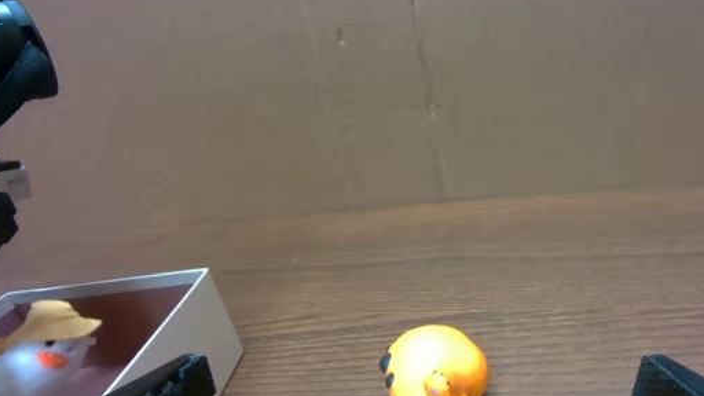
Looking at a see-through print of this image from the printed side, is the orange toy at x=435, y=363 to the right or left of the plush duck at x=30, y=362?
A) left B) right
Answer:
B) right
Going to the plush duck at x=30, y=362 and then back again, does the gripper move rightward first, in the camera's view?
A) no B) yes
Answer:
A) no
